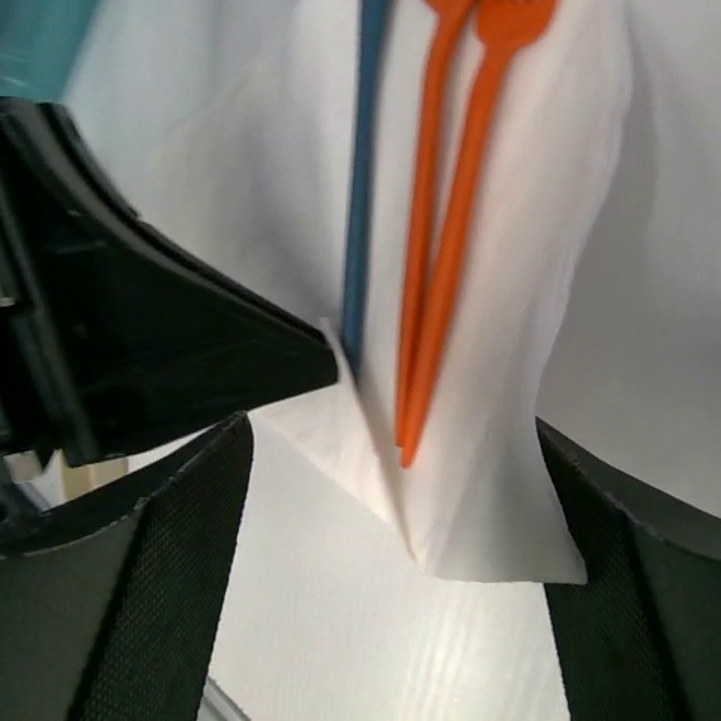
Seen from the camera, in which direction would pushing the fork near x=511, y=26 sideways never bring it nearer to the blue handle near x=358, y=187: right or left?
right
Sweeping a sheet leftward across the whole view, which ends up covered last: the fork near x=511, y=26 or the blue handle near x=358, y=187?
the blue handle
